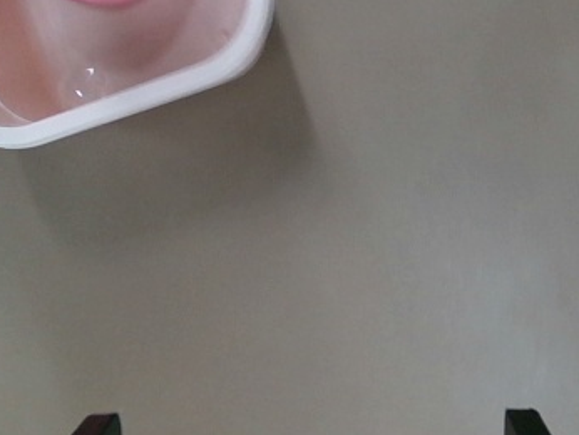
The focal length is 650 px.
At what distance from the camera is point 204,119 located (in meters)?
0.562

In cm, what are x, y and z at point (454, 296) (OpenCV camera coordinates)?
(14.1, 6.8, 54.7)

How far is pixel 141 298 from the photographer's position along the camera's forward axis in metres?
0.583

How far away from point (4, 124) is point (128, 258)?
0.581 ft

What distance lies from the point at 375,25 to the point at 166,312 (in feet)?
1.002

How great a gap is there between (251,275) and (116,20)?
0.804 ft

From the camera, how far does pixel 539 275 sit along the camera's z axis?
0.535 meters

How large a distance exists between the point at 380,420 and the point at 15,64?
0.419 metres

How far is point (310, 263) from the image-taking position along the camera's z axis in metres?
0.561

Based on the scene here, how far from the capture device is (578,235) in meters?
0.528

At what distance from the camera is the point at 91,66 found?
1.845 ft

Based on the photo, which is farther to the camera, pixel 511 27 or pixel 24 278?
pixel 24 278

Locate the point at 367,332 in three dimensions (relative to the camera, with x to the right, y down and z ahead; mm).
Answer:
(68, 98, 559)

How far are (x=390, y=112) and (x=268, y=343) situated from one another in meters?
0.225

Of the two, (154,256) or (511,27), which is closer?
(511,27)

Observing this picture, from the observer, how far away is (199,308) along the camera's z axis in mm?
577

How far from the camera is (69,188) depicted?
1.913 ft

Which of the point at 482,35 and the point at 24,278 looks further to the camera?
the point at 24,278

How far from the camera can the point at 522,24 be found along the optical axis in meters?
0.521

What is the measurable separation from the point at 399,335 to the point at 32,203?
0.339 metres

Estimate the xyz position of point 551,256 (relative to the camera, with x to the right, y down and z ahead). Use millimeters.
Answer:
(222, 34, 533)
